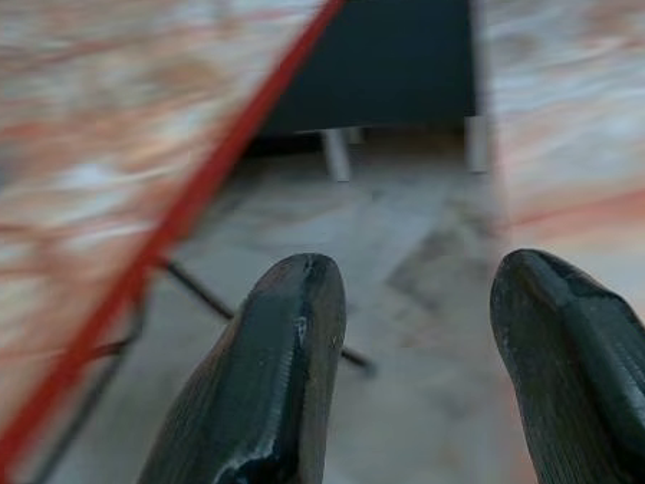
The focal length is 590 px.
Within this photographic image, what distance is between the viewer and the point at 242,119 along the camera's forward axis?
349mm

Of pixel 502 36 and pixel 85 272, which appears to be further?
pixel 502 36

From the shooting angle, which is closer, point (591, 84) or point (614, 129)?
point (614, 129)

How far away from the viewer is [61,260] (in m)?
0.243

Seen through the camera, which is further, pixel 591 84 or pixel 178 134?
pixel 178 134

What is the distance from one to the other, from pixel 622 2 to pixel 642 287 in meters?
0.300

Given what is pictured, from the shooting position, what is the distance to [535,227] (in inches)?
7.50

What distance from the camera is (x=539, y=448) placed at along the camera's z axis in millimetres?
78

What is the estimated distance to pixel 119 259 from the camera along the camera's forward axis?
0.238m

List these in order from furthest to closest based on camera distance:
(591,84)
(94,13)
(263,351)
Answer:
(94,13) → (591,84) → (263,351)

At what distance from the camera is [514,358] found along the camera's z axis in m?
0.091

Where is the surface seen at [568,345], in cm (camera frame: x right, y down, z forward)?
(2.9, 1.2, 6.8)

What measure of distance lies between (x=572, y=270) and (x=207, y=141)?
25.9 centimetres

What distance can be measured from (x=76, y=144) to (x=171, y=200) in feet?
0.338

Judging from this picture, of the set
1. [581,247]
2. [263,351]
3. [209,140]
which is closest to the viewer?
[263,351]

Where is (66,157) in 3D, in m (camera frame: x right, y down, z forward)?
(-0.136, -0.045, 0.325)

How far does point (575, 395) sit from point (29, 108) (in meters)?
0.433

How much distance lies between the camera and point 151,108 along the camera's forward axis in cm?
36.9

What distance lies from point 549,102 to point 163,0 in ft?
1.845

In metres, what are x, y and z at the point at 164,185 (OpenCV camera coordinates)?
(-0.074, -0.026, 0.283)

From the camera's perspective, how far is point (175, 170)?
11.55 inches

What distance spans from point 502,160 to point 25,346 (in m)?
0.187

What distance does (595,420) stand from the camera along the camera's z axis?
0.198 feet
